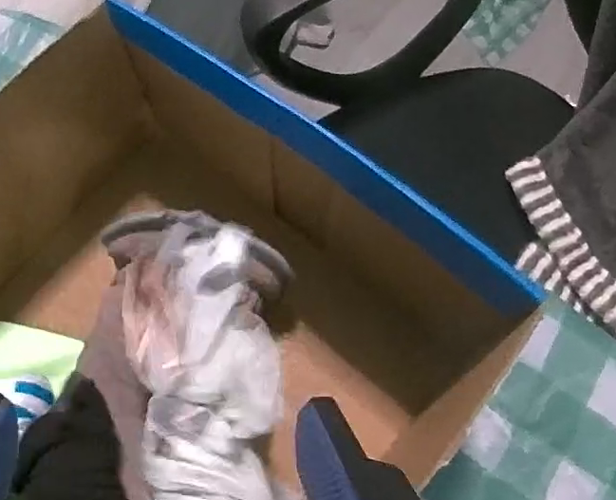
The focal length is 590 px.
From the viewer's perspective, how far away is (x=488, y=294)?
0.677 ft

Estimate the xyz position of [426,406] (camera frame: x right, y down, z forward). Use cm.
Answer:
(5.9, 7.3, 27.2)

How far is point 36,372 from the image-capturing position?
27.5 centimetres

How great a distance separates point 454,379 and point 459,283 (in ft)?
0.198

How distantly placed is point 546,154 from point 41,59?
510 millimetres

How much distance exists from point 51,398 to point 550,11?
4.652 ft

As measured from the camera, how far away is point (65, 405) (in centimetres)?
21.1

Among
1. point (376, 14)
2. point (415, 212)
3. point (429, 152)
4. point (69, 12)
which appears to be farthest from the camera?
point (376, 14)

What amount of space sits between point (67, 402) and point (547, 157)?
0.529m

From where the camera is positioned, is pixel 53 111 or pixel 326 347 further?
pixel 326 347

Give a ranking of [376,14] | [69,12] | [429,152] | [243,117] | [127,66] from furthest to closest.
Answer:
1. [376,14]
2. [69,12]
3. [429,152]
4. [127,66]
5. [243,117]

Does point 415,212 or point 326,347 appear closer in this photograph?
point 415,212

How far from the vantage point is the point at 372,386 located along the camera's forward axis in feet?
0.930

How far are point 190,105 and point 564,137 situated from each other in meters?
0.450

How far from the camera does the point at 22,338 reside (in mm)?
283

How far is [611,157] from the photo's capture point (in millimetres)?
539

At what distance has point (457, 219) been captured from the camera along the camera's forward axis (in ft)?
1.847

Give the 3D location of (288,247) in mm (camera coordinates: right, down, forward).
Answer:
(-10, -2, 308)

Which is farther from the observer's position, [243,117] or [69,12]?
[69,12]

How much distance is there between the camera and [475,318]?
0.744ft

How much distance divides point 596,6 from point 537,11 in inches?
34.67

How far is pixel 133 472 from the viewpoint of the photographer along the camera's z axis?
8.48 inches

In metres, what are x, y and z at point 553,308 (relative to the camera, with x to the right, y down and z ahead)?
(0.137, 0.030, 0.302)
